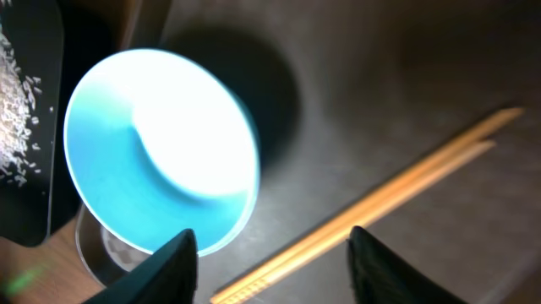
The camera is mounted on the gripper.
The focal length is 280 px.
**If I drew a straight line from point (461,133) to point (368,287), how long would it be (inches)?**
4.9 in

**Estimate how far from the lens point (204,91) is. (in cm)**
17.5 cm

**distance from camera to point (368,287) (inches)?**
3.1 in

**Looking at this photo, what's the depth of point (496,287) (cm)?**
17.3 cm

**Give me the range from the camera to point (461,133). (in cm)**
15.6 cm

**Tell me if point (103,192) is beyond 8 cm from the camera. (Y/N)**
Y

